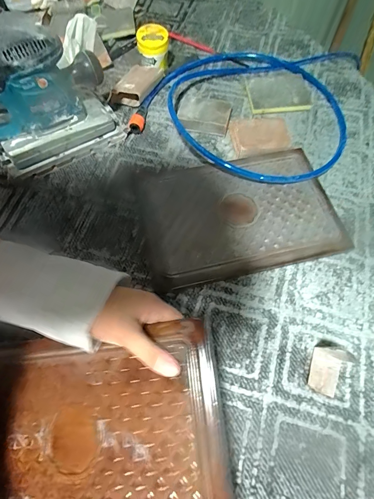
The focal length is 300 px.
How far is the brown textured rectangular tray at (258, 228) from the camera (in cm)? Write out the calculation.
Edge pixels: (144, 235), (330, 199)
Actual size ~ 30.7 cm
Apparent size = sqrt((330 - 144)**2 + (235 - 199)**2) = 189 px
Depth = focal length * actual size / apparent size = 300 * 30.7 / 189 = 48.7 cm
